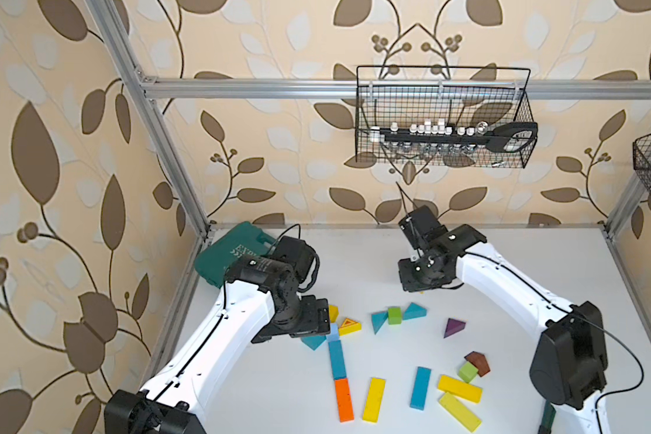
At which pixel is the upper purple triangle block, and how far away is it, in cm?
(453, 326), 100.0 cm
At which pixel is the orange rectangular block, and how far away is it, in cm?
(344, 402), 90.1 cm
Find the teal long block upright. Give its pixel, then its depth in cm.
(420, 384), 92.8 cm
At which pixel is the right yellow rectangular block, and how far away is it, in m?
(458, 388), 0.921 m
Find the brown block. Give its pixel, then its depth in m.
(476, 358), 0.950 m
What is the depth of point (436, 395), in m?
0.92
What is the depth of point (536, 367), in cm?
59.1
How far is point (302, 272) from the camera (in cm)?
67.4
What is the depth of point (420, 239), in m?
0.75
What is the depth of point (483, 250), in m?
0.67
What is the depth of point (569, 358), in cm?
55.9
